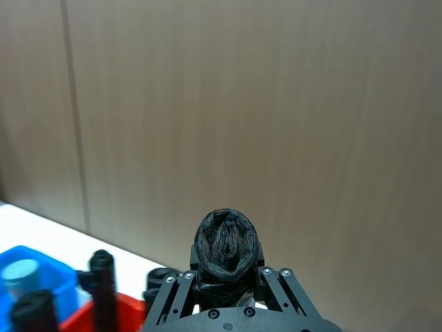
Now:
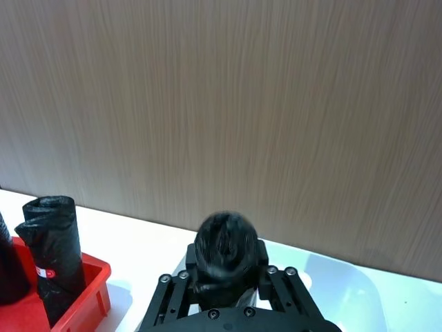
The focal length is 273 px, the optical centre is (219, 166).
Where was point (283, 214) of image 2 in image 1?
[349, 303]
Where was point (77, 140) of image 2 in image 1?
[165, 207]
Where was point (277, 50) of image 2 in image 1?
[358, 163]
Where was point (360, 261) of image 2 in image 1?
out of view
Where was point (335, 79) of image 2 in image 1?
[410, 193]
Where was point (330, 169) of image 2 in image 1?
[401, 269]
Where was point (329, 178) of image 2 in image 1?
[399, 278]
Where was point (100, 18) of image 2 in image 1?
[207, 121]
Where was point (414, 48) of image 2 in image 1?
out of view
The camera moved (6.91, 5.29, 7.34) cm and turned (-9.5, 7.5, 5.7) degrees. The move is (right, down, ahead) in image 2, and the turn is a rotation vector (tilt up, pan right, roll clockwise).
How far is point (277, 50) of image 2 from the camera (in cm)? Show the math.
Match in image 1: (358, 163)
Lens distortion: small
Without the rotation = (358, 163) rotated by (9.5, -7.5, -5.7) degrees = (315, 107)
Disparity in y = 107 - 50 = 57 px
Pixels from centre = 107 - 166 = -59 px
Depth = (focal length * move down - pixels from centre * move ahead) / disparity = (273 * 5.29 - (-59) * 7.34) / 57 = (1444.17 - (-433.06)) / 57 = 1877.23 / 57 = 32.9 cm
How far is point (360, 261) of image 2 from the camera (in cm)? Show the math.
Match in image 1: out of view, so can't triangulate
Depth ~ 42.2 cm
